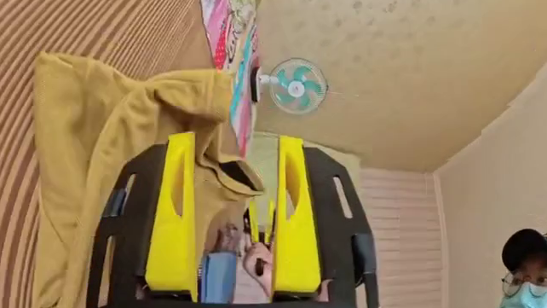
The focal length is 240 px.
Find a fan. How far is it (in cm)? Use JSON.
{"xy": [296, 86], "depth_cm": 150.2}
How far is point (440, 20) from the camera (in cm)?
106.8
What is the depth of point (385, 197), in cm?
255.7
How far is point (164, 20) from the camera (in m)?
0.416
